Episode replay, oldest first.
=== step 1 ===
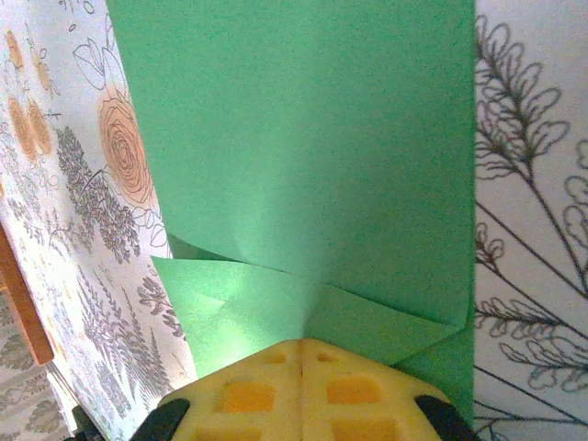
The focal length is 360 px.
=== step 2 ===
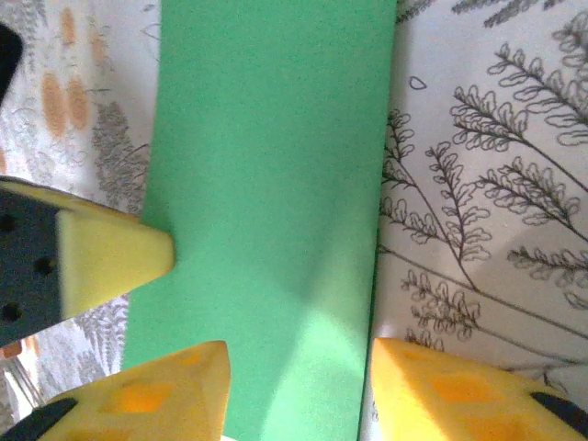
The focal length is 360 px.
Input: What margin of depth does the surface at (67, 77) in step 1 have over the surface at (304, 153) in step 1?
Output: 2.9 in.
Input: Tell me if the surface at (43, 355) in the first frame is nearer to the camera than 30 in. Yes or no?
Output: Yes.
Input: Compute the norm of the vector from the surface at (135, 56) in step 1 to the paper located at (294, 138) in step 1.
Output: 2.5 in.
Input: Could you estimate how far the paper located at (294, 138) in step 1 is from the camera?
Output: 2.9 in.
